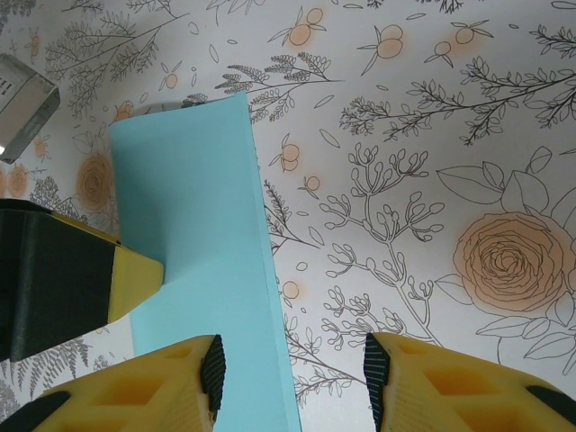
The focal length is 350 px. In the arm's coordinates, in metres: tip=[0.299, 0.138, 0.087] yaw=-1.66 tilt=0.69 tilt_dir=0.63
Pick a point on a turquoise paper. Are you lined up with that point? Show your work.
Turquoise paper: at (191, 202)
Spot straight below the gripper: (372, 301)
Error right in the image ≈ -0.106 m
Error up in the image ≈ 0.051 m
Image right, in the arm's axes = (cos(yaw), sin(yaw)) = (cos(-1.66), sin(-1.66)) = (-0.089, -0.996)
Image up, in the arm's axes = (-sin(yaw), cos(yaw)) = (0.996, -0.089)
Move = error right × image right + error up × image up = -0.106 × (-0.089, -0.996) + 0.051 × (0.996, -0.089) = (0.060, 0.101) m
Goal = tip + move = (0.299, 0.138) + (0.060, 0.101) = (0.359, 0.239) m
Distance to move = √(0.060² + 0.101²) = 0.117 m
Lined up (within 0.02 m)? 0.117 ≥ 0.02, so no
